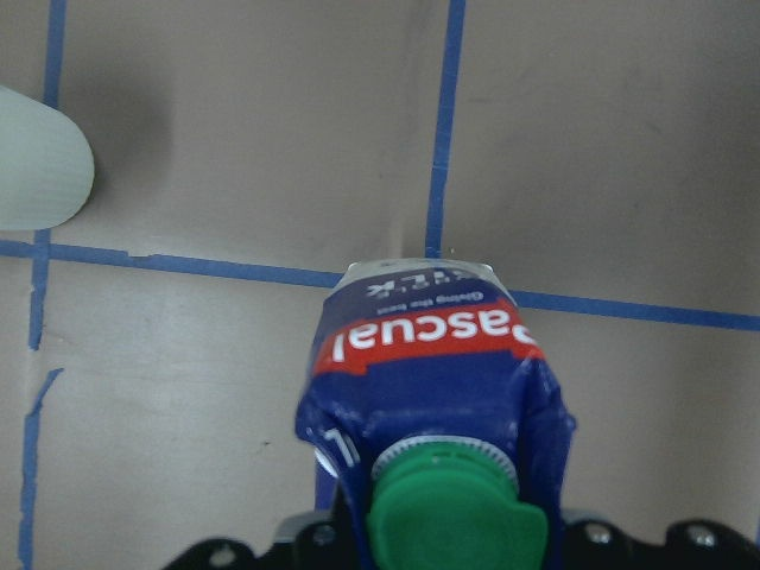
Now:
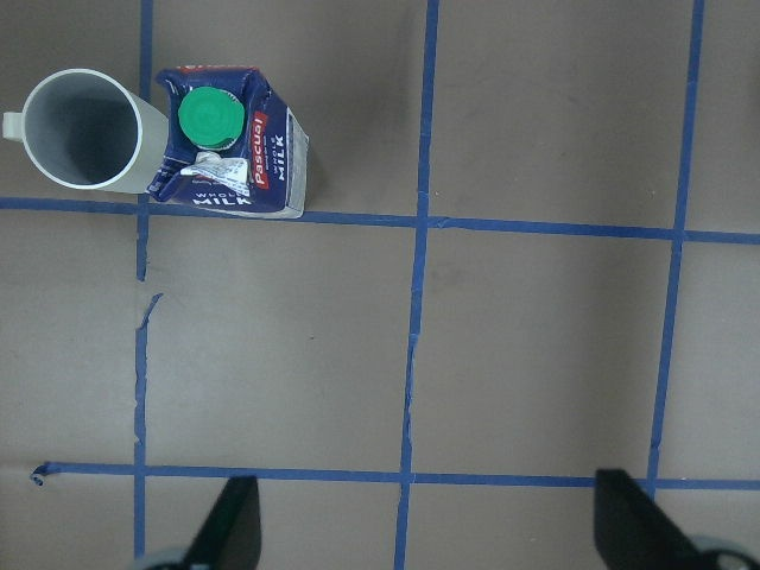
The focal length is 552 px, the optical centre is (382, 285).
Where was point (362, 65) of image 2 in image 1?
[355, 66]
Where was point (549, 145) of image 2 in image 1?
[617, 191]
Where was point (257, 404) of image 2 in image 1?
[183, 529]
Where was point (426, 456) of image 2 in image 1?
out of view
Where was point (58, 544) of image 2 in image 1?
out of view
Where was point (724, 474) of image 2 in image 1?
out of view
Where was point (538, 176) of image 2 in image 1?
[599, 234]
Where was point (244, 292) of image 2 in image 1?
[173, 374]
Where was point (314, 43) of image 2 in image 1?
[288, 32]
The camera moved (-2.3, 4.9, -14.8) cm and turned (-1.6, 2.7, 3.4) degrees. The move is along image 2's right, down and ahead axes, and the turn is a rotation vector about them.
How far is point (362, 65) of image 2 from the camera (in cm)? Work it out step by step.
In image 1: (355, 66)
Lens distortion: small
Corrected for the turn = (355, 66) rotated by (1.6, -2.7, -3.4) degrees = (315, 50)
Shift in x = 315 - 362 = -47 px
Pixels from centre = 315 - 382 = -67 px
Depth = (focal length · move right - pixels from centre · move ahead) / shift = (552 · (-2.3) - (-67) · (-14.8)) / (-47) = (-1269.6 - 991.6) / (-47) = -2261.2 / (-47) = 48.1 cm
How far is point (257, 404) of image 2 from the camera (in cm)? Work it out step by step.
In image 1: (183, 529)
Lens distortion: small
Corrected for the turn = (183, 529) rotated by (1.6, -2.7, -3.4) degrees = (170, 527)
Shift in y = 527 - 404 = 123 px
Pixels from centre = 527 - 285 = 242 px
Depth = (focal length · move down - pixels from centre · move ahead) / shift = (552 · 4.9 - 242 · (-14.8)) / 123 = (2704.8 - (-3581.6)) / 123 = 6286.4 / 123 = 51.1 cm
